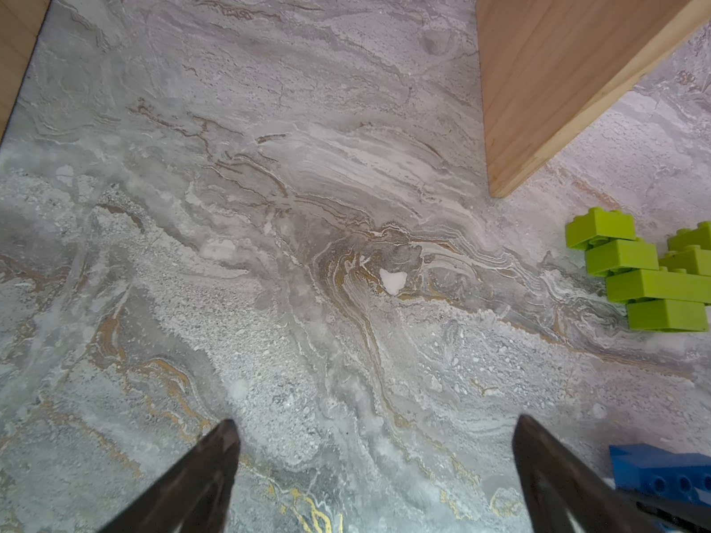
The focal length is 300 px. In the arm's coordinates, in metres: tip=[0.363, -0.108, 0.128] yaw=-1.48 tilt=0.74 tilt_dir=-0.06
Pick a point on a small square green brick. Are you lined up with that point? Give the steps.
Small square green brick: pixel (657, 315)
Going straight down, the gripper lands at: (355, 386)
Offset right in the picture ≈ 0.220 m
Offset up in the picture ≈ 0.044 m
Picture right, in the arm's axes = (cos(yaw), sin(yaw)) = (cos(-1.48), sin(-1.48)) = (0.091, -0.996)
Picture up, in the arm's axes = (-sin(yaw), cos(yaw)) = (0.996, 0.091)
Move = offset right × picture right + offset up × picture up = 0.220 × (0.091, -0.996) + 0.044 × (0.996, 0.091) = (0.064, -0.215) m
New position = tip + move = (0.363, -0.108) + (0.064, -0.215) = (0.427, -0.323) m
Distance to move = √(0.064² + (-0.215)²) = 0.224 m
Lined up (within 0.02 m)? 0.224 ≥ 0.02, so no
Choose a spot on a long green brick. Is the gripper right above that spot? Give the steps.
Long green brick: pixel (643, 285)
Going straight down, the gripper lands at: (355, 386)
Offset right in the picture ≈ 0.206 m
Offset up in the picture ≈ 0.064 m
Picture right, in the arm's axes = (cos(yaw), sin(yaw)) = (cos(-1.48), sin(-1.48)) = (0.091, -0.996)
Picture up, in the arm's axes = (-sin(yaw), cos(yaw)) = (0.996, 0.091)
Move = offset right × picture right + offset up × picture up = 0.206 × (0.091, -0.996) + 0.064 × (0.996, 0.091) = (0.082, -0.199) m
New position = tip + move = (0.363, -0.108) + (0.082, -0.199) = (0.445, -0.307) m
Distance to move = √(0.082² + (-0.199)²) = 0.215 m
Lined up (within 0.02 m)? 0.215 ≥ 0.02, so no
